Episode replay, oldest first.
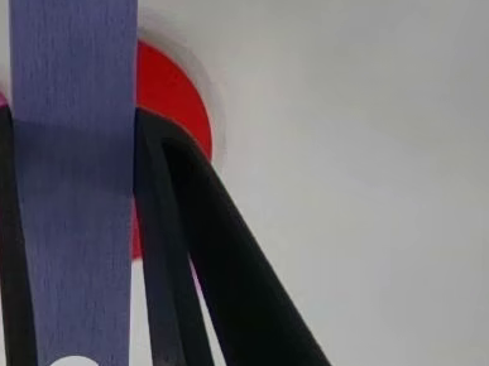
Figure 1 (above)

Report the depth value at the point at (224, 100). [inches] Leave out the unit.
9.1

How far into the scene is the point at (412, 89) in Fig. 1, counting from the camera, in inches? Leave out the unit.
9.7

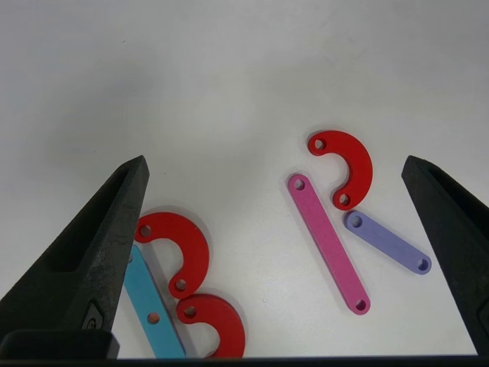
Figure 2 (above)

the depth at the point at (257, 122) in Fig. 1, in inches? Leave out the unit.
9.3

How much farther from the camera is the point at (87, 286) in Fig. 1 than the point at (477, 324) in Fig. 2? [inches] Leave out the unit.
1.8

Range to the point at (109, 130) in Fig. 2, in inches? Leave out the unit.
10.3

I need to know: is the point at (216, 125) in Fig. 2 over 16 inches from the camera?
No

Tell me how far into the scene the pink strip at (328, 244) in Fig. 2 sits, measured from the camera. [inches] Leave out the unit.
10.7

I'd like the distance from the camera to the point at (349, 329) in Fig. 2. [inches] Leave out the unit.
10.9

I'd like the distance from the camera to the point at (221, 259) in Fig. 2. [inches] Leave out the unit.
10.5

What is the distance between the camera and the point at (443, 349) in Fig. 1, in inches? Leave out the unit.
11.0

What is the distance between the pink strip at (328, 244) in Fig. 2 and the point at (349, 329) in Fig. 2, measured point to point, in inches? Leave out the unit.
3.0

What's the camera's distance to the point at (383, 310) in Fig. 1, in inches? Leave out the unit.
10.5

